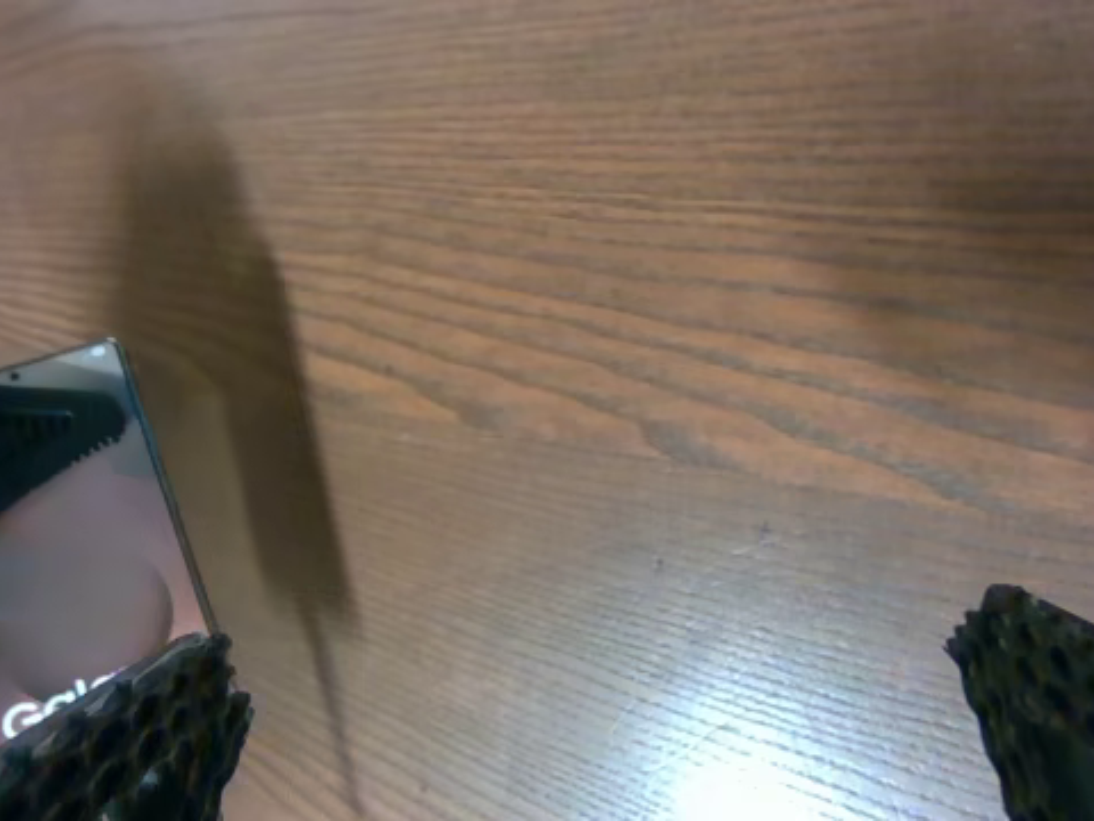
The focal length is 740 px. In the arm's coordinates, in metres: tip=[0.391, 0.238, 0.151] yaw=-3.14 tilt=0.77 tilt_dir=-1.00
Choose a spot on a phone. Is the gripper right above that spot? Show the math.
Phone: pixel (71, 582)
Going straight down, the gripper lands at: (803, 605)
Offset right in the picture ≈ -0.244 m
Offset up in the picture ≈ 0.003 m
Picture right, in the arm's axes = (cos(yaw), sin(yaw)) = (cos(-3.14), sin(-3.14)) = (-1.000, -0.002)
Picture up, in the arm's axes = (-sin(yaw), cos(yaw)) = (0.002, -1.000)
Move = offset right * picture right + offset up * picture up = -0.244 * (-1.000, -0.002) + 0.003 * (0.002, -1.000) = (0.244, -0.003) m
New position = tip + move = (0.391, 0.238) + (0.244, -0.003) = (0.635, 0.235) m
Length of the move = sqrt(0.244^2 + (-0.003)^2) = 0.244 m
Lined up (within 0.02 m)? 0.244 >= 0.02, so no
